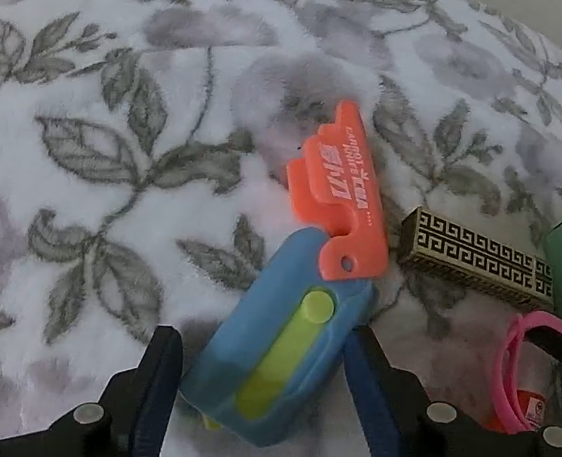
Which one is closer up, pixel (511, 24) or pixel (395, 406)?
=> I'd say pixel (395, 406).
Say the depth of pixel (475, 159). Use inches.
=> Its depth is about 7.4 in.
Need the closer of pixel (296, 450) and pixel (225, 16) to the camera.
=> The nearer one is pixel (296, 450).
